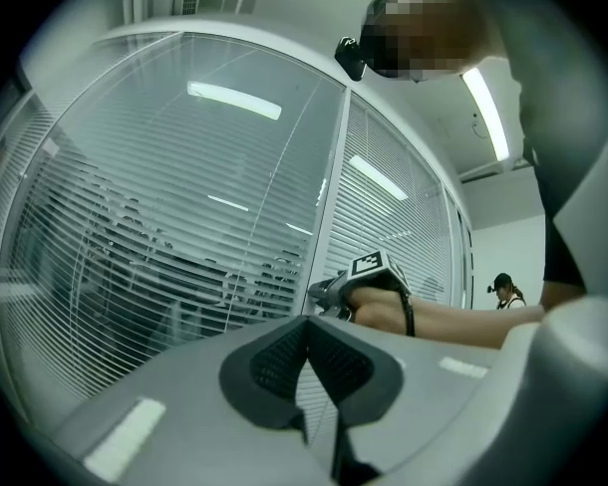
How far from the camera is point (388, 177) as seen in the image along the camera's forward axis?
61.2 cm

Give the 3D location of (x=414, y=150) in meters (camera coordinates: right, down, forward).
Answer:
(0.799, -0.683, 0.847)

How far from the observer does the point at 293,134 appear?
431 millimetres

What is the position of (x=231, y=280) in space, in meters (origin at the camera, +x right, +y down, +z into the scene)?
(-0.154, 0.079, 0.300)

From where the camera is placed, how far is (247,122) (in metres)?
0.369

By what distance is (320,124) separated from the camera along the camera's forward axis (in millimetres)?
493

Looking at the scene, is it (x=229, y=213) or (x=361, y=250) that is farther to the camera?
(x=361, y=250)

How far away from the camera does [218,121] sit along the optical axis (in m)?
0.331

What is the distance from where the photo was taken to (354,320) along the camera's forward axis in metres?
0.202

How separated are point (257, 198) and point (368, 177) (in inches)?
17.52

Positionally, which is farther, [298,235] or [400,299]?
[298,235]

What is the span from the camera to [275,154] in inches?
15.42

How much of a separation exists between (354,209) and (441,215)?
90.3 cm

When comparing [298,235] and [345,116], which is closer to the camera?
[298,235]

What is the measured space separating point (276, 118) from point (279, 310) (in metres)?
0.581

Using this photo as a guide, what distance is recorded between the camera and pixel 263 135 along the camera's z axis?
0.385 metres

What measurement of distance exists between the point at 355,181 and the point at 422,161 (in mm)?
898

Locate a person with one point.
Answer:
(506, 289)
